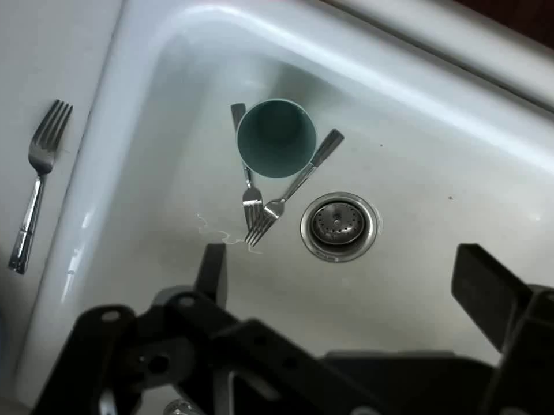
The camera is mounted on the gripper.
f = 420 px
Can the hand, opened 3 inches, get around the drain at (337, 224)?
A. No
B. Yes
A
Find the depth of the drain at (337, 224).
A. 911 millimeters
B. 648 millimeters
B
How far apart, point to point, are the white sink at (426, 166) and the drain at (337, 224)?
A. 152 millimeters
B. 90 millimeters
A
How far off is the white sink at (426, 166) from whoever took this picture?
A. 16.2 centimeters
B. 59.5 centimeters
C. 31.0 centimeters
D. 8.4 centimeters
B
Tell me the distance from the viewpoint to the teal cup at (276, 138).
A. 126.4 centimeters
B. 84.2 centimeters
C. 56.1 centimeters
C
